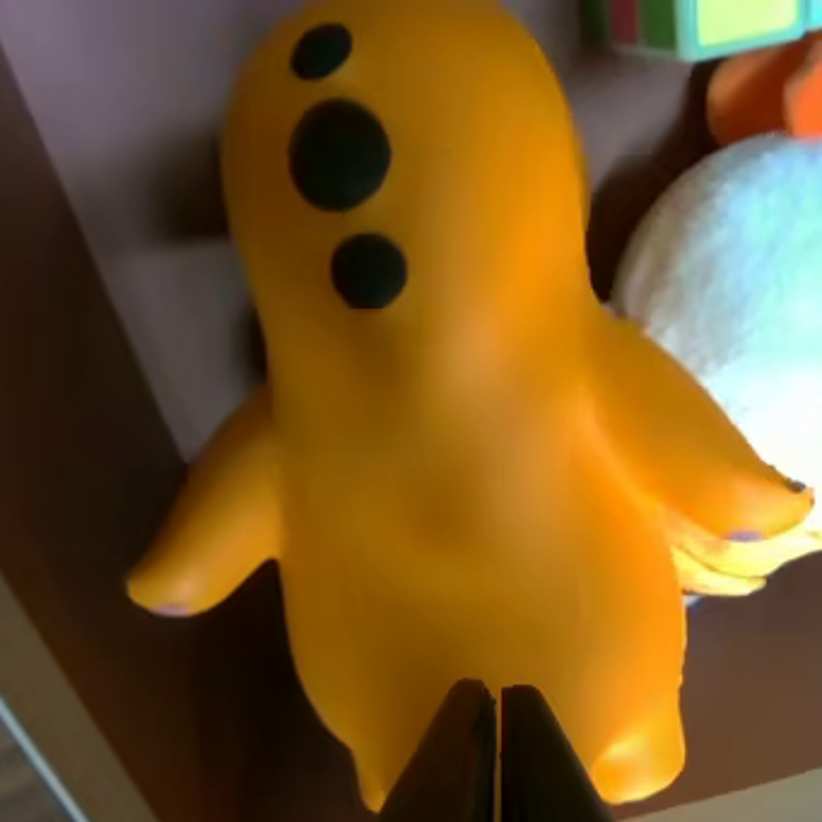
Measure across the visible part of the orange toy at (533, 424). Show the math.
True size ≈ 7.6 cm
Edges: (271, 369), (780, 476)
Apparent size = √((780 - 271)² + (476 - 369)²) = 520 px
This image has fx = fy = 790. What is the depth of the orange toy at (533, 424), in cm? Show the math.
Depth = focal length × true size / apparent size = 790 × 7.6 / 520 = 11.5 cm
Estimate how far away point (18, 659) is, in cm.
10.6
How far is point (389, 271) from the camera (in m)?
0.105
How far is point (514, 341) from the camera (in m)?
0.109
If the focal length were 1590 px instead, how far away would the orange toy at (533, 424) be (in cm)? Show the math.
Depth = focal length × true size / apparent size = 1590 × 7.6 / 520 = 23.2 cm
